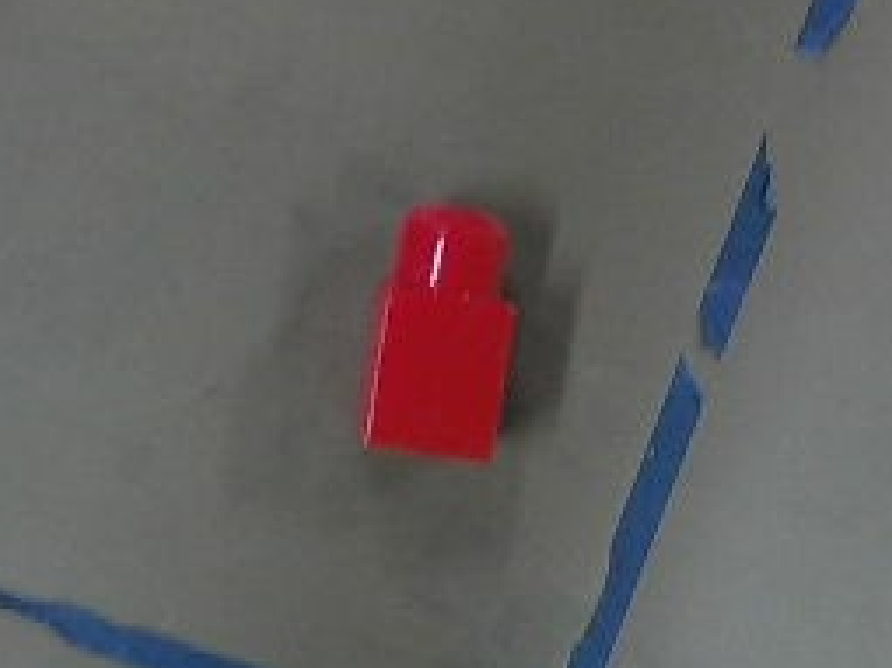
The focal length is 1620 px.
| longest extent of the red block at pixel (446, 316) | 5.8 cm |
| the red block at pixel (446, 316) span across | 3.2 cm |
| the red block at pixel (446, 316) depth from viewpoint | 37.5 cm |
